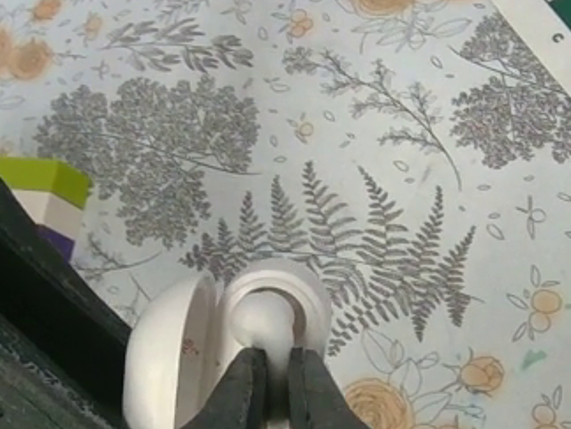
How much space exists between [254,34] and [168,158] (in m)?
0.088

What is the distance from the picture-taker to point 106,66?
0.487 m

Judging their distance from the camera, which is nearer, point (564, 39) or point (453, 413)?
point (453, 413)

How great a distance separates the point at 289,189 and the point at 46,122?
178mm

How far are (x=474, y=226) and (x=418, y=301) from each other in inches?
1.77

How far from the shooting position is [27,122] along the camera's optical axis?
496 mm

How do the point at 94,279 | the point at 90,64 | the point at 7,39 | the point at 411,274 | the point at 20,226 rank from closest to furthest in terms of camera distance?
the point at 20,226 < the point at 411,274 < the point at 94,279 < the point at 90,64 < the point at 7,39

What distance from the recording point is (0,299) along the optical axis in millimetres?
168

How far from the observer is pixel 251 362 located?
0.131 meters

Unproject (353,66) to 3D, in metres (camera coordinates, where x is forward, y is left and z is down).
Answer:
(0.423, -0.037, -0.080)

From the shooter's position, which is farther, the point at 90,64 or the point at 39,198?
the point at 90,64

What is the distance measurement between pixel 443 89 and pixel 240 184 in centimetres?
11.9

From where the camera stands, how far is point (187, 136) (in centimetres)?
44.7

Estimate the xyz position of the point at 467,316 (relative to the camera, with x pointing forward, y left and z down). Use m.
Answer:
(0.357, -0.086, 0.048)

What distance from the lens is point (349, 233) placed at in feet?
1.287

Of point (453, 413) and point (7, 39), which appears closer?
point (453, 413)

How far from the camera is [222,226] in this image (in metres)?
0.419

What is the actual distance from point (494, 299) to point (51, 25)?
341mm

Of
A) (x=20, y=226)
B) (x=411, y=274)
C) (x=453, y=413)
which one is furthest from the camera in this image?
(x=411, y=274)

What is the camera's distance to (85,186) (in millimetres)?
457

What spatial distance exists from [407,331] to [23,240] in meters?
0.234

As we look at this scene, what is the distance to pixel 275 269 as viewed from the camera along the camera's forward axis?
0.157m

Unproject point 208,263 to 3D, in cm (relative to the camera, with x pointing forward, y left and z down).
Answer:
(41.5, 4.2, 2.7)
